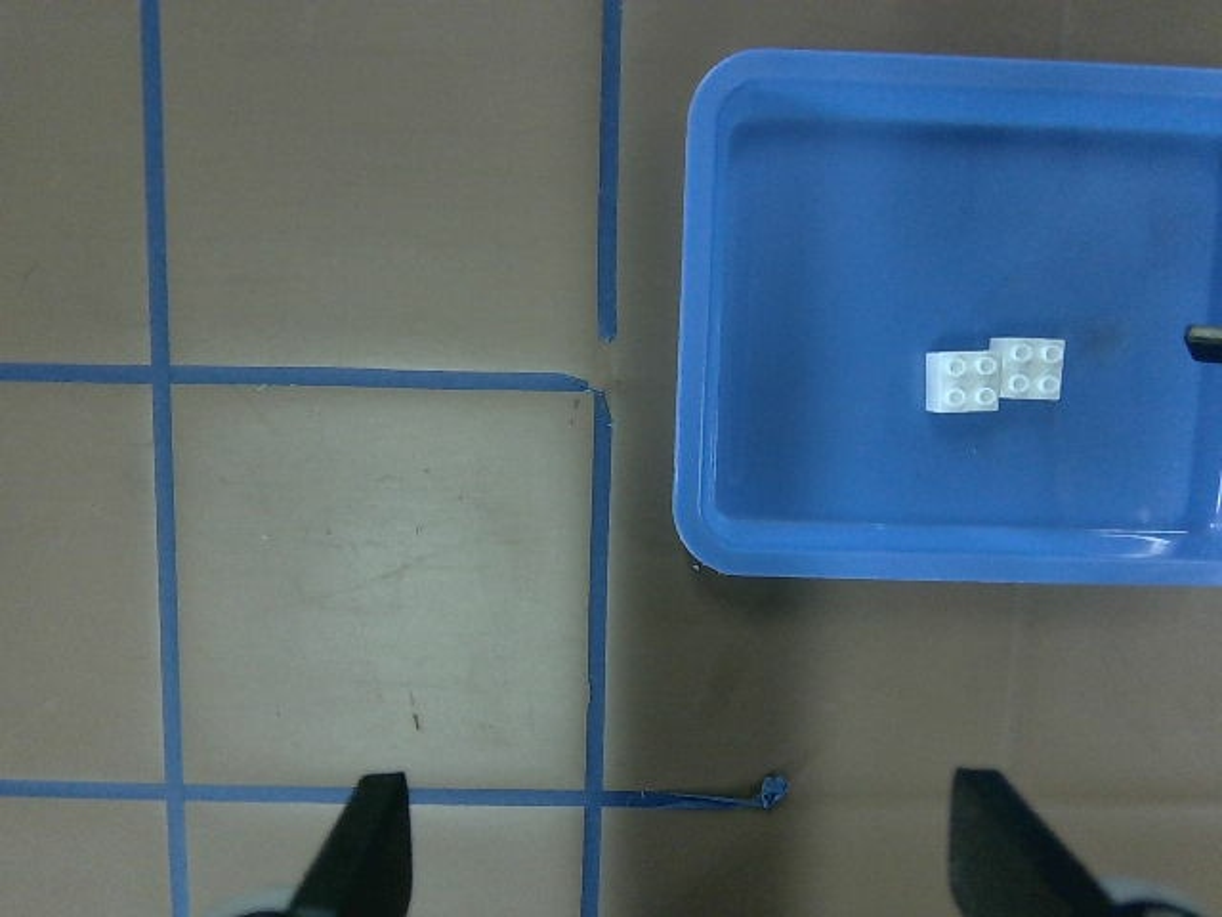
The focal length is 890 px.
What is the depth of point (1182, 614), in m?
0.504
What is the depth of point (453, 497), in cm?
48.9
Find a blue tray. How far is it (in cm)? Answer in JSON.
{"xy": [892, 209], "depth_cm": 47.4}
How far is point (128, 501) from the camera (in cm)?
48.6
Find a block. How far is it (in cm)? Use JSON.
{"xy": [961, 377], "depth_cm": 46.4}
